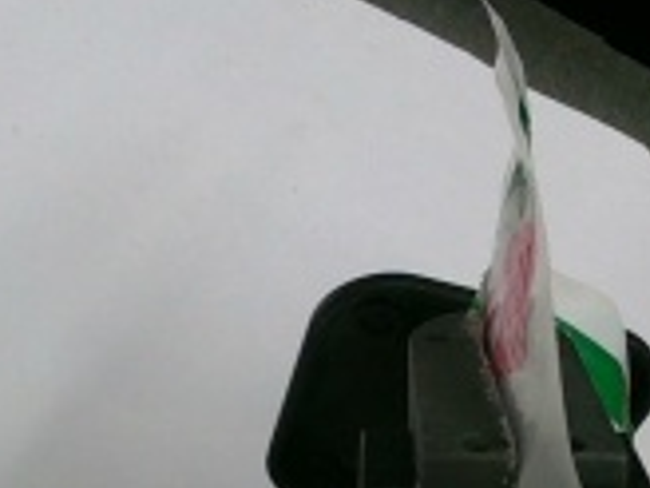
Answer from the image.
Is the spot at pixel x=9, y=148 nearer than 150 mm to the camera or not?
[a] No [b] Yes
a
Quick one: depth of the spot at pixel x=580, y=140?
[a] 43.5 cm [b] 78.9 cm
a
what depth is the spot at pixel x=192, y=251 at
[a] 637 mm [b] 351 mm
b
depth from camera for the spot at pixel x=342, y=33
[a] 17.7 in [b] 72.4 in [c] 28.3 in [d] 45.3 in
a
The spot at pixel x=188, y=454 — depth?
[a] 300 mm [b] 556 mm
a
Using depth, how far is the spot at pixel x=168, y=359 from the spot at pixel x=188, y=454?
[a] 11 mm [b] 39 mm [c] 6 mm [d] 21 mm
b
